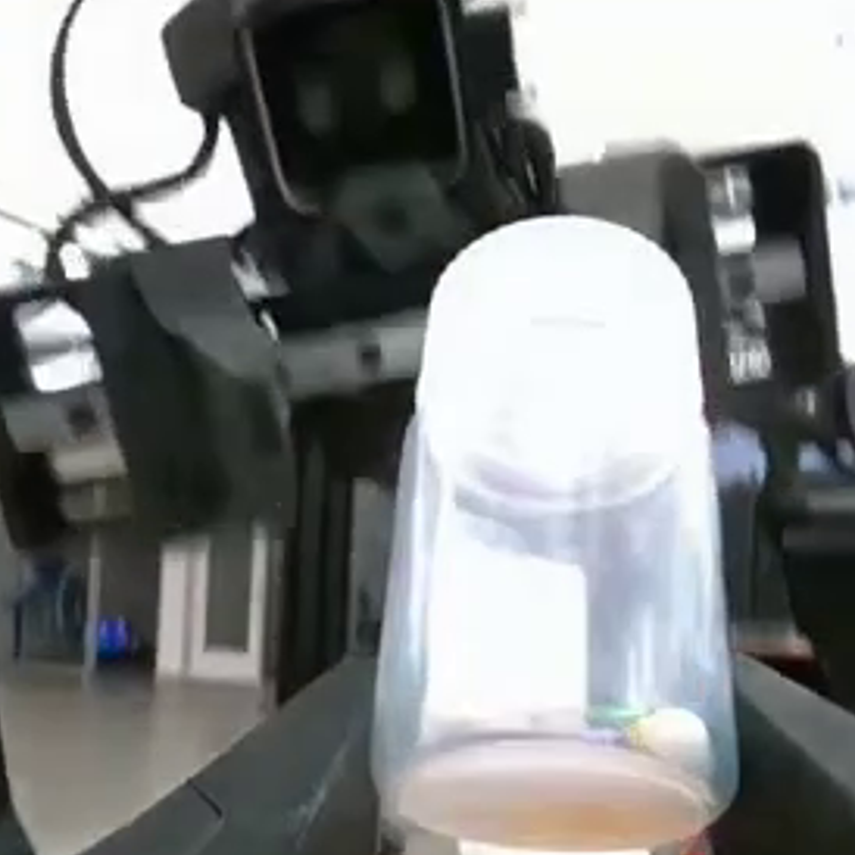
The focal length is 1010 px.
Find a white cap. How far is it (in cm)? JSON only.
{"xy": [560, 385], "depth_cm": 9.5}
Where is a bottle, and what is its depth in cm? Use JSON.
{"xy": [550, 672], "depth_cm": 8.1}
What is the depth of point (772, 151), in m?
0.22
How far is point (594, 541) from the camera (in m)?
0.09
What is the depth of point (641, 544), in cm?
8.7
